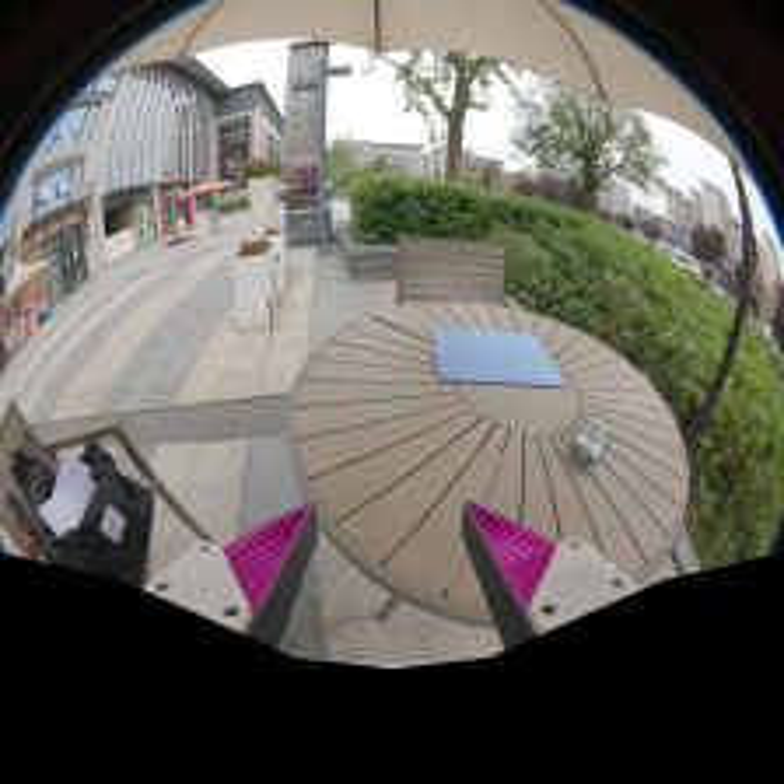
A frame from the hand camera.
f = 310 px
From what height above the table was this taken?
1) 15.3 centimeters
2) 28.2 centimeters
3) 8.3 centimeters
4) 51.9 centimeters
2
